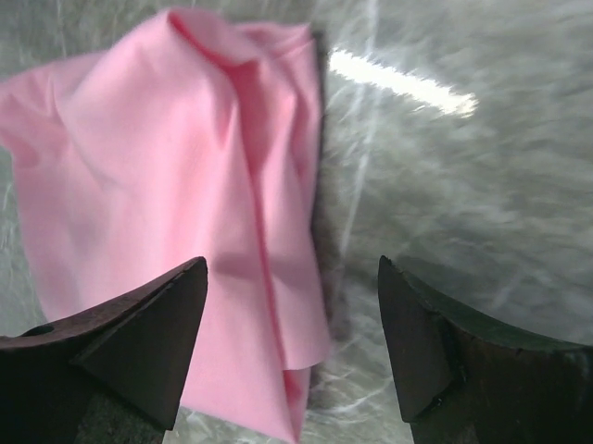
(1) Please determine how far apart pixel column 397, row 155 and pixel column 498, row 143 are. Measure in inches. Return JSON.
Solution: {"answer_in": 1.4}
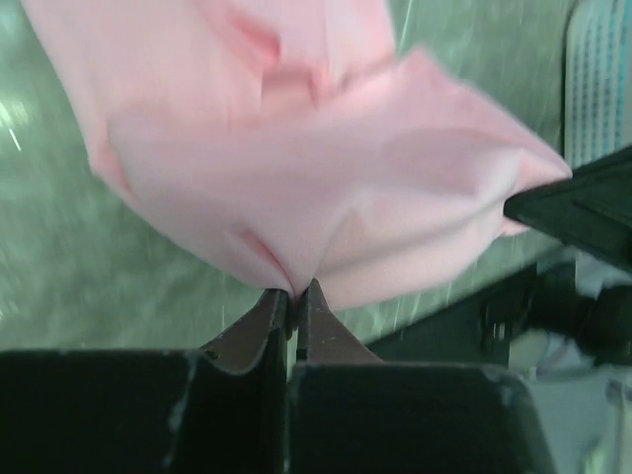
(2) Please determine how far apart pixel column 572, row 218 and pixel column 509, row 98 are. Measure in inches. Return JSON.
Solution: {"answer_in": 9.6}
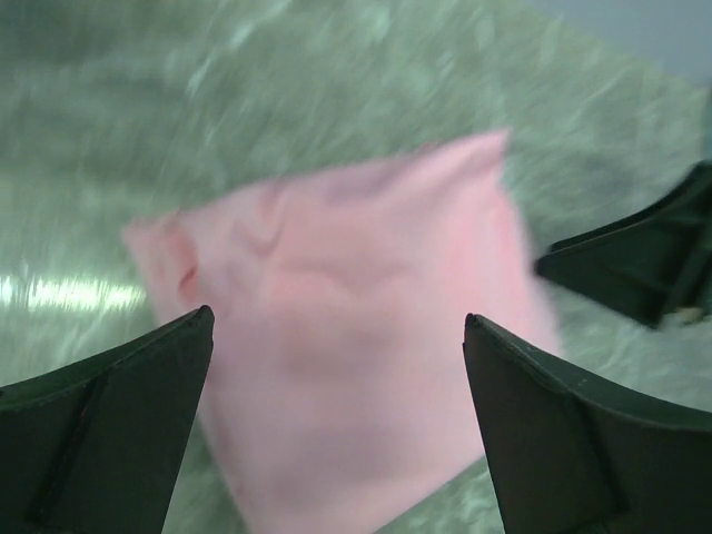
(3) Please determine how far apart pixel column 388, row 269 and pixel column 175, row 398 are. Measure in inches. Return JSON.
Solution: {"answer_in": 7.5}
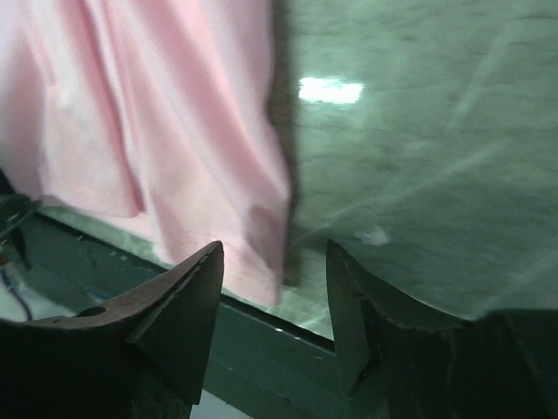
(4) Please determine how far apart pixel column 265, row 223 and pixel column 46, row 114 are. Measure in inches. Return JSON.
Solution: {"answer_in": 5.9}
